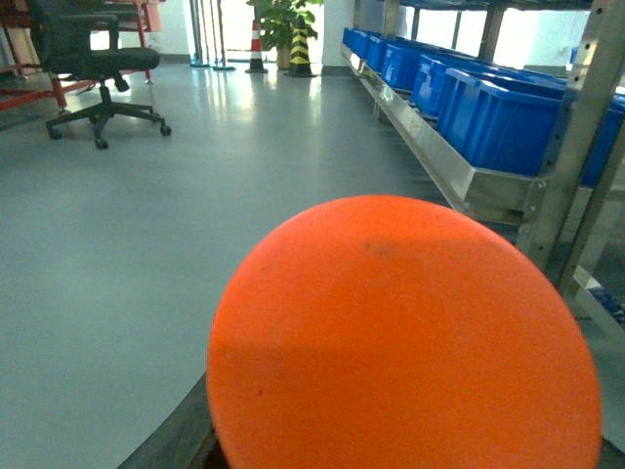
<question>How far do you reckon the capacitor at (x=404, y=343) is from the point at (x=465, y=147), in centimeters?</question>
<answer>~93.9 cm</answer>
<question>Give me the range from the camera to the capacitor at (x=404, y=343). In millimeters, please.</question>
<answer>~66 mm</answer>
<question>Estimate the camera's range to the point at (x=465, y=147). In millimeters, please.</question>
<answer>~913 mm</answer>
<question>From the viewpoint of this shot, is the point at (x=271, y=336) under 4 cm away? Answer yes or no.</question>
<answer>no</answer>
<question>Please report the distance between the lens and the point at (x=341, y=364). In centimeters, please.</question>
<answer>~6.5 cm</answer>
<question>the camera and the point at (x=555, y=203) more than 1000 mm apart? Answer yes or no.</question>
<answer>no</answer>
